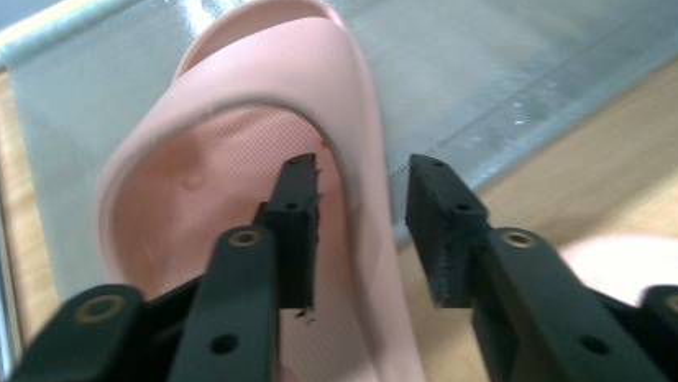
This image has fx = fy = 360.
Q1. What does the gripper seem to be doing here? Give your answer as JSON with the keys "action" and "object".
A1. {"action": "grasping or handling", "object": "pink slipper"}

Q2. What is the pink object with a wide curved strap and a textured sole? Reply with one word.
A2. Slipper

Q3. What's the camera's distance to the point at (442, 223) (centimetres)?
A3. 8.2cm

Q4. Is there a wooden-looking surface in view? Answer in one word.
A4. Yes

